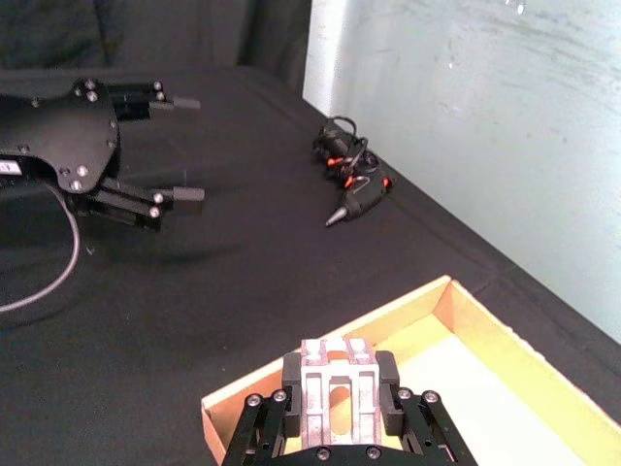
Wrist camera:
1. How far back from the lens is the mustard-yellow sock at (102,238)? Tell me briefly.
I can't spot any mustard-yellow sock.
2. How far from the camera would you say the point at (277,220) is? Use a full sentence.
The camera is separated from the point at (277,220) by 14.7 inches.
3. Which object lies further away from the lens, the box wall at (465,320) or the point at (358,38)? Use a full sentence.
Between the box wall at (465,320) and the point at (358,38), the more distant from the lens is the point at (358,38).
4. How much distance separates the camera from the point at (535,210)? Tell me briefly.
The point at (535,210) sits 24.8 inches from the camera.
